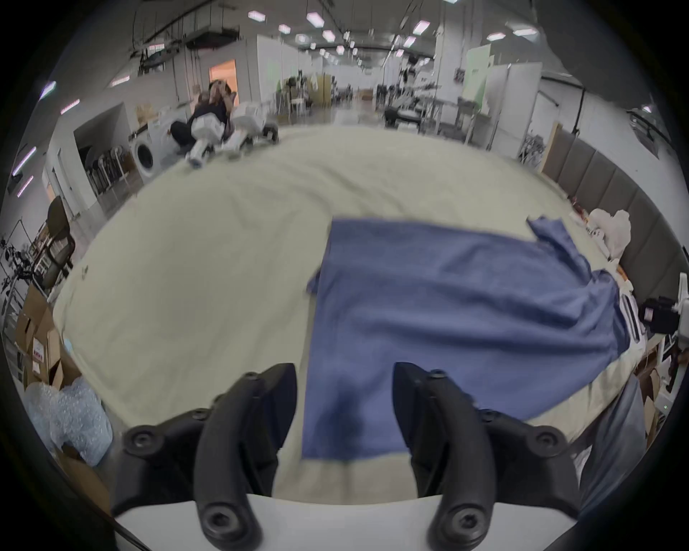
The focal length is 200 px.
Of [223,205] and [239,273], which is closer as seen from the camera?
[239,273]

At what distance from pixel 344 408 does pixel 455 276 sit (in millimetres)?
191

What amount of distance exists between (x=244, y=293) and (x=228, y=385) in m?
0.099

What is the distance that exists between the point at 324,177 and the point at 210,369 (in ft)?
1.245

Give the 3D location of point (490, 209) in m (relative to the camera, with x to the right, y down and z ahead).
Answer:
(0.308, -0.142, 0.347)

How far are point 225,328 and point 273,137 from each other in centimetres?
72.4

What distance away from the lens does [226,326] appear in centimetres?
17.9

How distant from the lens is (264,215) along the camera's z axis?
297 millimetres

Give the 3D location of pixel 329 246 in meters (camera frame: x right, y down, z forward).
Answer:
(-0.019, -0.037, 0.251)

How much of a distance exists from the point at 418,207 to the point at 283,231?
0.223m

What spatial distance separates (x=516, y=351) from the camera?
6.28 inches

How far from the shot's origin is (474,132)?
2799 millimetres

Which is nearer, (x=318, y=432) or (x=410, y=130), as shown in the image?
(x=318, y=432)

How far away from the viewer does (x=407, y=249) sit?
0.820 ft

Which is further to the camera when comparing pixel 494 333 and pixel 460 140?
pixel 460 140

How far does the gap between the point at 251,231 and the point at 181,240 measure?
0.139 m

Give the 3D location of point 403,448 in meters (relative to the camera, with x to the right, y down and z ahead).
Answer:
(0.045, 0.132, 0.113)

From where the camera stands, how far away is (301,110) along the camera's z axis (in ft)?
12.997

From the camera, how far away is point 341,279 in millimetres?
218

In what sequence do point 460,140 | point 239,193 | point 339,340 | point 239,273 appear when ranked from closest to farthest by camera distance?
point 339,340 < point 239,273 < point 239,193 < point 460,140

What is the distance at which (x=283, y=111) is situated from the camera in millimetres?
4138

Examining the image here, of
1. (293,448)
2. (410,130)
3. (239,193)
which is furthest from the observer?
(410,130)

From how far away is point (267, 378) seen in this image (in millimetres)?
89
